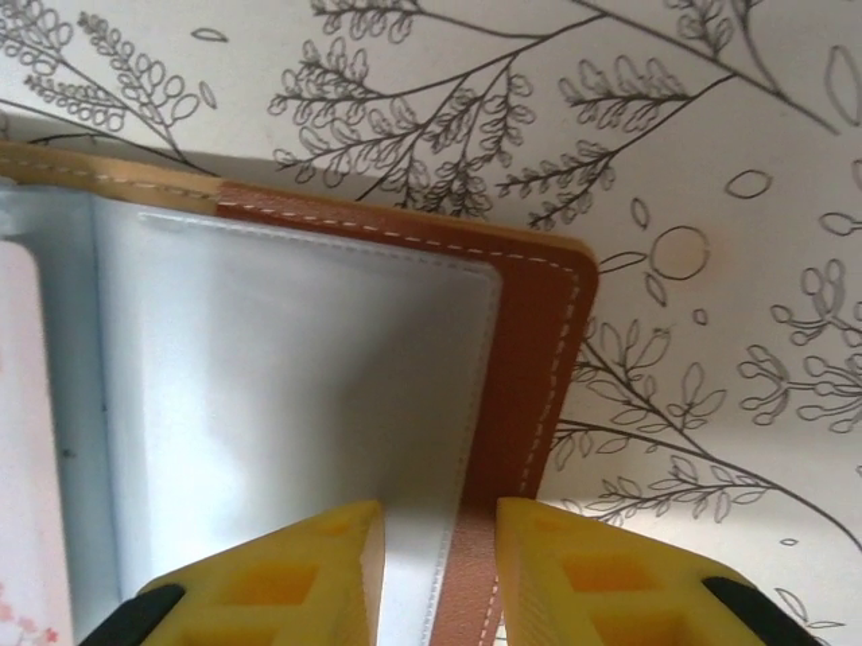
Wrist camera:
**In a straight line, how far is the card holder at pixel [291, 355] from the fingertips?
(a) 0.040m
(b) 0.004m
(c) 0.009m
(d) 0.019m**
a

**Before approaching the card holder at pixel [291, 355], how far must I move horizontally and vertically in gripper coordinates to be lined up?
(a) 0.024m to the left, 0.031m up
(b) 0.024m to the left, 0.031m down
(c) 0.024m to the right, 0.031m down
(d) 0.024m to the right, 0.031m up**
a

